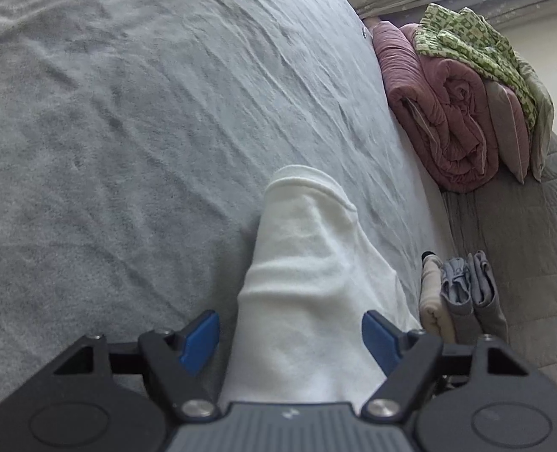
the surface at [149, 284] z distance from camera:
12 centimetres.
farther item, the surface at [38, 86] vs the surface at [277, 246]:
The surface at [277, 246].
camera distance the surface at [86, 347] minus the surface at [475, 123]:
-74 centimetres.
